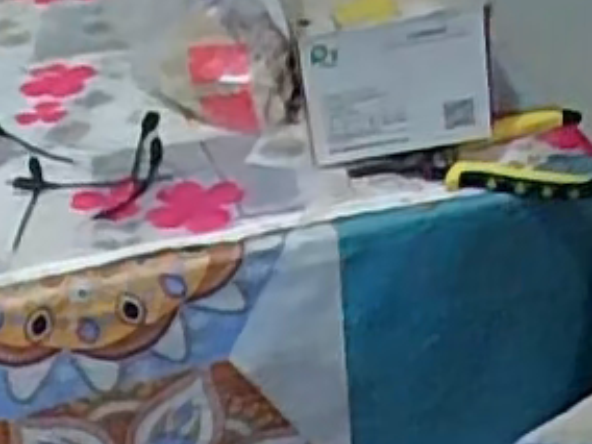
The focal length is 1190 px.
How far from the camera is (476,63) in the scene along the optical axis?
0.802m

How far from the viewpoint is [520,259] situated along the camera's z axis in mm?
807

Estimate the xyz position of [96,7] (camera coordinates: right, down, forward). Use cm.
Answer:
(-17.5, -18.9, 103.9)

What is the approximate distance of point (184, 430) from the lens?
2.638ft

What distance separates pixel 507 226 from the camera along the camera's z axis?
31.12 inches

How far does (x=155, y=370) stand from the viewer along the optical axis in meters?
0.773

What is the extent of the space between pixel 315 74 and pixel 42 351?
0.251 meters

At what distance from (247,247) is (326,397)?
0.459 ft

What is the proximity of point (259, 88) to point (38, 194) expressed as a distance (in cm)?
17.8

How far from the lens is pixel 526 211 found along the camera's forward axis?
790mm

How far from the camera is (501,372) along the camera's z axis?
84.9cm

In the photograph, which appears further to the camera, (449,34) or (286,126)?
(286,126)

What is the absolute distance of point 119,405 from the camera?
77.5 centimetres

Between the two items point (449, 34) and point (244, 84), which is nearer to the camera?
point (449, 34)

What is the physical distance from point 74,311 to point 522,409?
1.117 feet

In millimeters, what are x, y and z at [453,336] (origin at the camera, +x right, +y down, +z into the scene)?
(108, 79, 831)

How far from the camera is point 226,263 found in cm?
74.9

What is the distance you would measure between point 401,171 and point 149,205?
0.565 feet

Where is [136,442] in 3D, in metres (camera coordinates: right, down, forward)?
(-0.108, 0.149, 0.795)

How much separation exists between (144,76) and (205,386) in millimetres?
279
